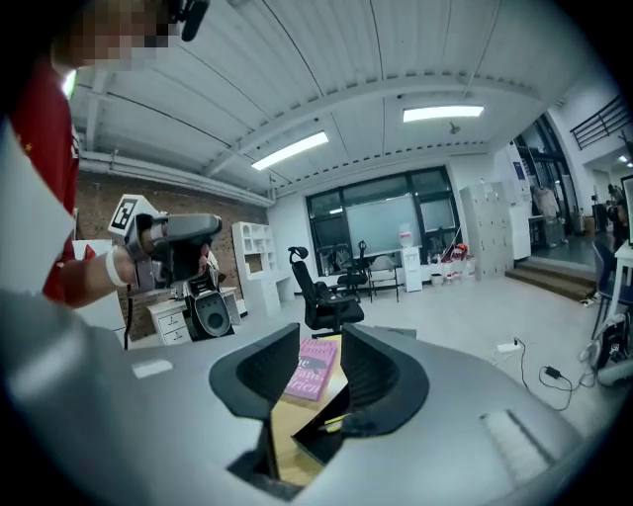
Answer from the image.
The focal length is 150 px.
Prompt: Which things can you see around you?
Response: I can see a book, office chairs, white cabinets, windows, ceiling lights, cables on the floor and a person in red.

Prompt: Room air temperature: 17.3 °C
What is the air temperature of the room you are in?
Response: 17.3 °C

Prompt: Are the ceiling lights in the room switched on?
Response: Yes, the ceiling lights are on.

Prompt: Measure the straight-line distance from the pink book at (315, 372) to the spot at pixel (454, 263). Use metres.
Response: The distance of the pink book at (315, 372) from the spot at pixel (454, 263) is about 3.20m.

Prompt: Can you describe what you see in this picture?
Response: Past my gripper's dark jaws, a pink book lies on a wooden surface in a white-floored office, with a person in red working at the left.

